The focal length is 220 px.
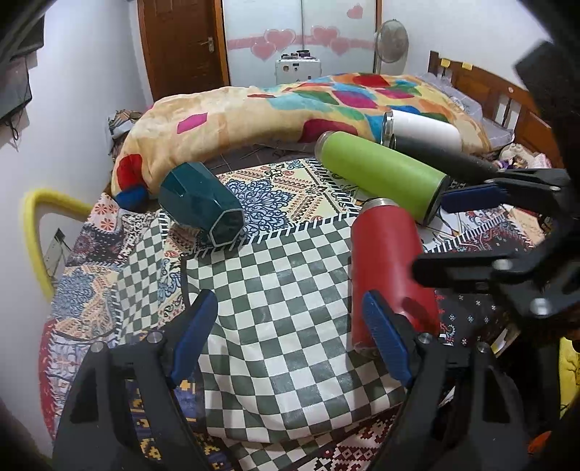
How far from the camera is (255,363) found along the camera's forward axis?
0.139m

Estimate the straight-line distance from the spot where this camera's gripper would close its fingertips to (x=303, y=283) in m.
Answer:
0.059

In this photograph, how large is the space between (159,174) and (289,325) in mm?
518

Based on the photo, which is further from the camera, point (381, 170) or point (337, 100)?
point (337, 100)

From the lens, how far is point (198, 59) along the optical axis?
1.716 meters

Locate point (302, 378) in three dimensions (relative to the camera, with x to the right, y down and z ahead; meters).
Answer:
(0.009, 0.101, 0.131)

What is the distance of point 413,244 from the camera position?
0.139m

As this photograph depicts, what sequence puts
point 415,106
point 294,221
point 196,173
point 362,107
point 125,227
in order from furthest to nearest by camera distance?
point 415,106
point 362,107
point 125,227
point 294,221
point 196,173

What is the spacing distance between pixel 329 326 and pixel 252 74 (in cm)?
212.2

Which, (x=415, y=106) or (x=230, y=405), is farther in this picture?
(x=415, y=106)

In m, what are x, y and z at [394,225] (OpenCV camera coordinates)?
(0.076, -0.005, 0.149)

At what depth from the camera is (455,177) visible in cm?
24.1

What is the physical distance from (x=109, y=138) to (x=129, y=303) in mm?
1680

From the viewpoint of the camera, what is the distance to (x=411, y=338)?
0.069 meters

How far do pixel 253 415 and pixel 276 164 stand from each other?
1.061 ft

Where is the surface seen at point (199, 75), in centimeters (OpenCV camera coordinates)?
(-100.4, -175.5, 186.1)

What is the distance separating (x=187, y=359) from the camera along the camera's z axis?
0.070 meters

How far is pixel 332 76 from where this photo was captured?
91.6 centimetres

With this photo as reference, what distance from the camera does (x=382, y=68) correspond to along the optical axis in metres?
1.582

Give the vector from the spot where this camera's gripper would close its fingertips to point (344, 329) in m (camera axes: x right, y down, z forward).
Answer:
(0.042, 0.038, 0.025)

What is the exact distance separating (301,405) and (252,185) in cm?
26.5

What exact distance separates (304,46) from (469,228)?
2.100m

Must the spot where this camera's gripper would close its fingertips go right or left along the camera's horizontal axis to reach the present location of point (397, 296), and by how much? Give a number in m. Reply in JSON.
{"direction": "right", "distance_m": 0.062}

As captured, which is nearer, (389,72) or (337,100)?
(337,100)

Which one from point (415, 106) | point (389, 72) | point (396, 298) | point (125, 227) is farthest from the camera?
point (389, 72)

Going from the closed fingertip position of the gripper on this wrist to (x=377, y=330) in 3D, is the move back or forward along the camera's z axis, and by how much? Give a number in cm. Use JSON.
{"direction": "back", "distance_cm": 4.2}

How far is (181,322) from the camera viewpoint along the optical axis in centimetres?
8.1
